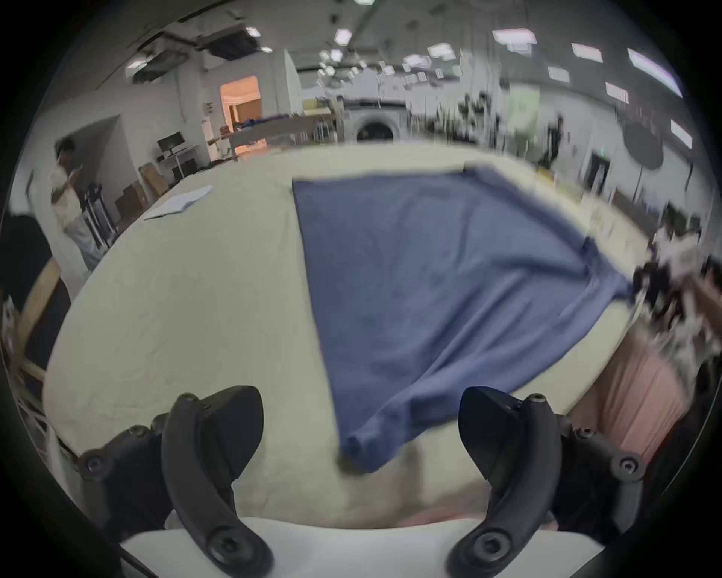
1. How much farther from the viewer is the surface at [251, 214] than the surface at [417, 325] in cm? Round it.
15 centimeters
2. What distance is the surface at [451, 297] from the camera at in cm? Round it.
21 centimeters
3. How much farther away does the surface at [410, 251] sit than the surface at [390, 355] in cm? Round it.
9 centimeters
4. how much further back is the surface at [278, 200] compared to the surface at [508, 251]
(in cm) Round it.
11 centimeters
